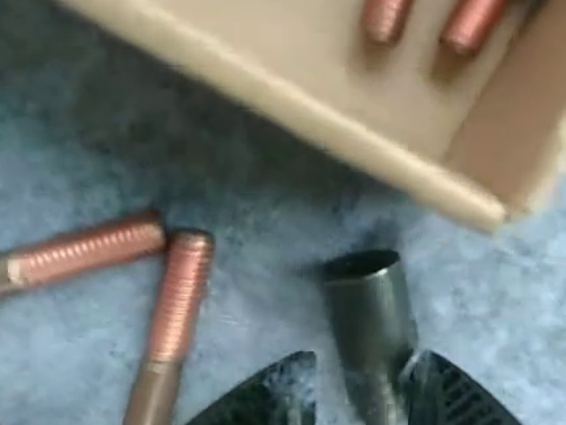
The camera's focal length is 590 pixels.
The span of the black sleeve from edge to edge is 17 millimetres.
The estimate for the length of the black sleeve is 36 millimetres.
